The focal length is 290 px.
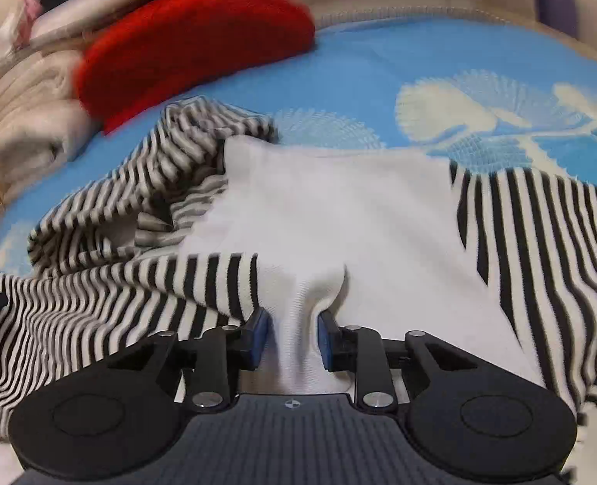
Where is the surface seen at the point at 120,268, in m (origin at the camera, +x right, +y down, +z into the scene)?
(-0.151, 0.022, 0.213)

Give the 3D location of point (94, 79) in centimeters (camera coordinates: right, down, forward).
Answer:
(-46.5, -37.8, 45.9)

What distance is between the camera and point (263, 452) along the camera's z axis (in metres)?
0.041

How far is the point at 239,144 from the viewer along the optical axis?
27.4 centimetres

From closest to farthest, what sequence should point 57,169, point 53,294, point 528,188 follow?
1. point 528,188
2. point 53,294
3. point 57,169

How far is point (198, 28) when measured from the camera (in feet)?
1.449

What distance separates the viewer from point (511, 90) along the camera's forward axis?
305mm

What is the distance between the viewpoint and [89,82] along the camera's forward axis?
0.460 m

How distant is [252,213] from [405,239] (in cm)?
12.2

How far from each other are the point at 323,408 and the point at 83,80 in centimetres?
76.5

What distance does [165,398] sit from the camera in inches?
2.07

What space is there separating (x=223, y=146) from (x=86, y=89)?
0.537 meters

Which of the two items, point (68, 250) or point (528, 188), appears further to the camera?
point (68, 250)

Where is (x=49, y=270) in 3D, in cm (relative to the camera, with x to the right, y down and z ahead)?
(-27.5, 2.9, 23.0)

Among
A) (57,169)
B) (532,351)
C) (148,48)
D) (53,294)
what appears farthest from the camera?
(57,169)

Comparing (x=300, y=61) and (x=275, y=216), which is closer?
(x=275, y=216)

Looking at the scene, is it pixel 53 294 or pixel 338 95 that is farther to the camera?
pixel 338 95

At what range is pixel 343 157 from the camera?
22.1 cm

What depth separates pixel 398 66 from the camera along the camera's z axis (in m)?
0.417

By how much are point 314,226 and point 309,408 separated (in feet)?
0.504

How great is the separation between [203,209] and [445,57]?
526 mm

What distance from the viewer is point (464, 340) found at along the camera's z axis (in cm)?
12.1

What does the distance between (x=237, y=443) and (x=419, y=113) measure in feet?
1.169
